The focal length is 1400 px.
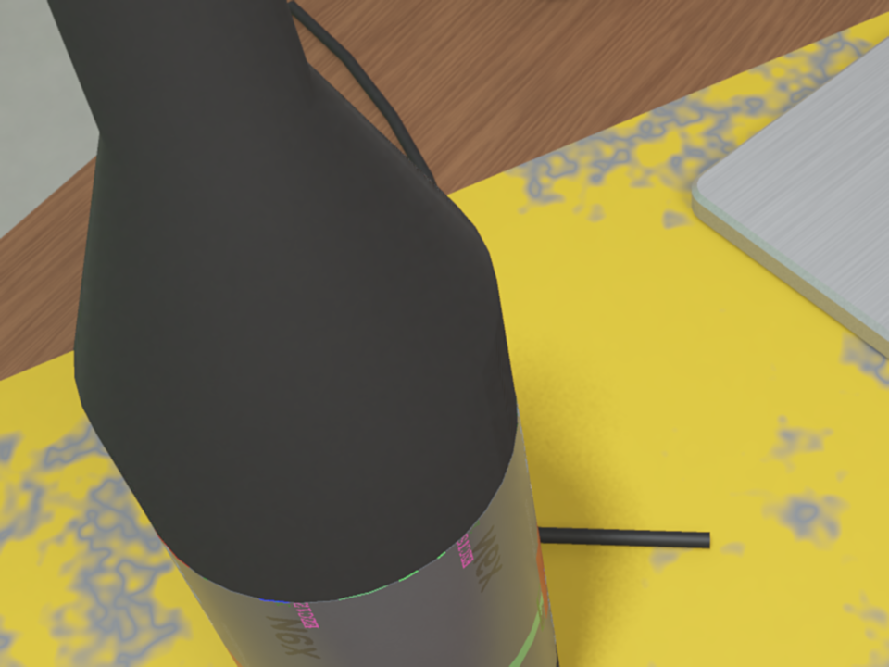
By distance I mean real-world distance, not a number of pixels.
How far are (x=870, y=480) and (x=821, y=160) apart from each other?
12.1 cm

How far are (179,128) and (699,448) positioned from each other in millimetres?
278

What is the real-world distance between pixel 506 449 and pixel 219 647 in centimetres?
18.8

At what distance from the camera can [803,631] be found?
393 mm

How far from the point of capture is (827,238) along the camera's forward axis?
0.461 metres

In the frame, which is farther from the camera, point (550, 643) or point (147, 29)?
point (550, 643)

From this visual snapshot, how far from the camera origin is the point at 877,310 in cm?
44.1

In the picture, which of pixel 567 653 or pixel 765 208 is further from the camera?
pixel 765 208

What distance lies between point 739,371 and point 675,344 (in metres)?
0.023

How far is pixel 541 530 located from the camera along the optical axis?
1.371 feet

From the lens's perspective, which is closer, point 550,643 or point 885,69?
point 550,643

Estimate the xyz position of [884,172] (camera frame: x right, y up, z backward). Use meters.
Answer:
(0.150, 0.055, -0.475)

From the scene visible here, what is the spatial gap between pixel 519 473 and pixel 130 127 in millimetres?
117

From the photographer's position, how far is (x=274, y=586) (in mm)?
248

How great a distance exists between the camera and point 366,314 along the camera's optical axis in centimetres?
21.3

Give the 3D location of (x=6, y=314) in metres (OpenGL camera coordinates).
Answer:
(-0.159, 0.007, -0.505)

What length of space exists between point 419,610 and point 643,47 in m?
0.336

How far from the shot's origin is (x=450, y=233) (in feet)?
0.761

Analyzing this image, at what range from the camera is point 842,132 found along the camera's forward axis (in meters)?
0.488

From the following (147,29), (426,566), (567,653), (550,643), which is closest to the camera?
(147,29)

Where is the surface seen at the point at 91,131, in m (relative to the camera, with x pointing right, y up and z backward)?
(-0.396, 0.227, -1.564)

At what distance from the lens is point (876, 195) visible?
46.9cm

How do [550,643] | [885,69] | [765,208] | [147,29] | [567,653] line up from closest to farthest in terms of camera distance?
[147,29], [550,643], [567,653], [765,208], [885,69]
